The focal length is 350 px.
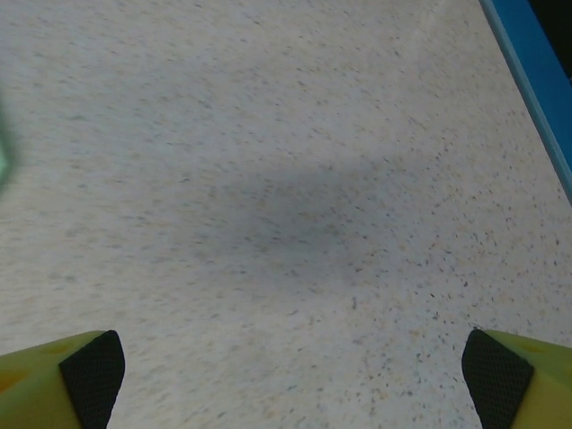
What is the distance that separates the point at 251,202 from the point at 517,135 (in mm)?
249

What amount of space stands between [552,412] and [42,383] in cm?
9.5

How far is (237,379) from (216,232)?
3.88 inches

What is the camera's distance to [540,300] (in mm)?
258

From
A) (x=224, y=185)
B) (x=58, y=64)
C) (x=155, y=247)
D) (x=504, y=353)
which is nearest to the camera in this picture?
(x=504, y=353)

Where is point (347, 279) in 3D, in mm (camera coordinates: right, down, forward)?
(44, 46, 250)

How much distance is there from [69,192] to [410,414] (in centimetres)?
27.8

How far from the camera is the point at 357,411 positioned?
0.715 feet

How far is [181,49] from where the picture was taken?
0.313 m

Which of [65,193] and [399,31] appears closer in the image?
[65,193]

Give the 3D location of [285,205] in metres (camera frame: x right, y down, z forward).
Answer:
(0.000, -0.007, 0.266)

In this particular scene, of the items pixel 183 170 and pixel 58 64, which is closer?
pixel 183 170

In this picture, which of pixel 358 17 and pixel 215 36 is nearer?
pixel 215 36

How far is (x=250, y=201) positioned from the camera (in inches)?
10.42

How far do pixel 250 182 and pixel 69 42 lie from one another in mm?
205

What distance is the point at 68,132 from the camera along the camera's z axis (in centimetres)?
27.1

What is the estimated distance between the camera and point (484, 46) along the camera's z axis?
355 millimetres

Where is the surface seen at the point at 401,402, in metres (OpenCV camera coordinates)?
(0.074, 0.121, 0.223)

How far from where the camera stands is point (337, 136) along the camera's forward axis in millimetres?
295

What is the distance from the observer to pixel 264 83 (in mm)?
308

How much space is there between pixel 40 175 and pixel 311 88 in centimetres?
22.5

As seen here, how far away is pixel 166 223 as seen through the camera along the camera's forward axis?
0.252m

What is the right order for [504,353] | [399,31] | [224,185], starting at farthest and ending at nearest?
[399,31] > [224,185] > [504,353]
